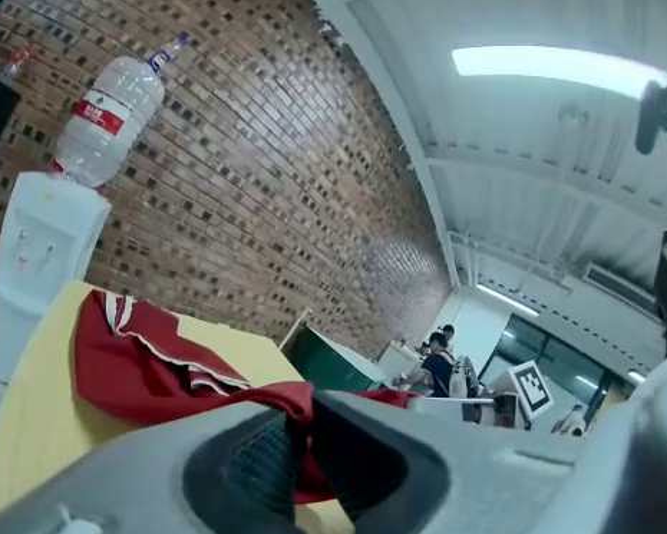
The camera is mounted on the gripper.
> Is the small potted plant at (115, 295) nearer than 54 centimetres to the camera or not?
This photo doesn't show any small potted plant.
> Where in the image do you see the cloth, and how far from the camera (in centimetres)?
(124, 350), 22 centimetres
